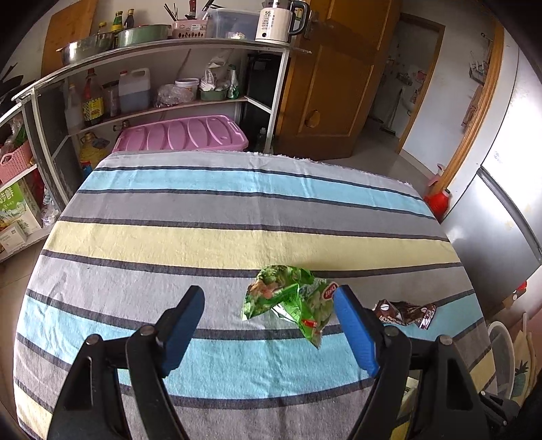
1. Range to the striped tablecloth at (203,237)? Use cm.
18.6
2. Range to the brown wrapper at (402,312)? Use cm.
15.1
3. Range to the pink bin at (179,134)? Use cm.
71.6
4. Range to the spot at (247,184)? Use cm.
24.9
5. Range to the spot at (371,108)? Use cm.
243.0
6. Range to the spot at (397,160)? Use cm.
193.2
